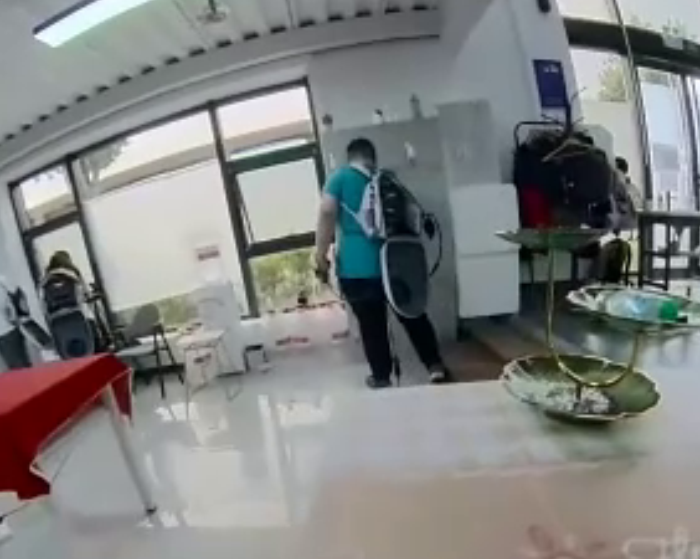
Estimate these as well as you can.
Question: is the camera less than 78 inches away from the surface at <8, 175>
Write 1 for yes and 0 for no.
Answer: 0

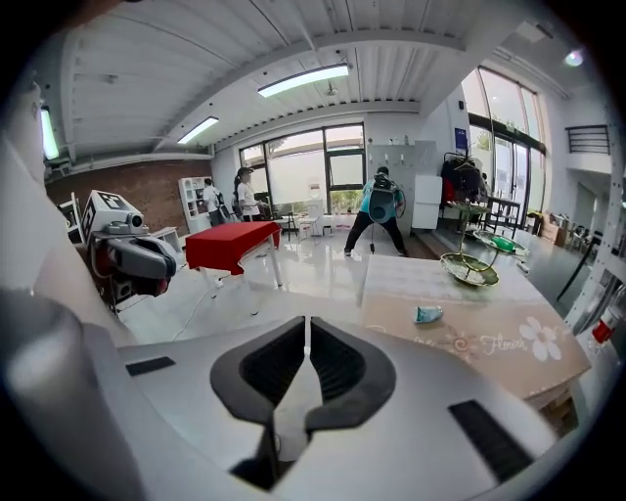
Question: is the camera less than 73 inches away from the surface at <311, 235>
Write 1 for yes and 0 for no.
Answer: 0

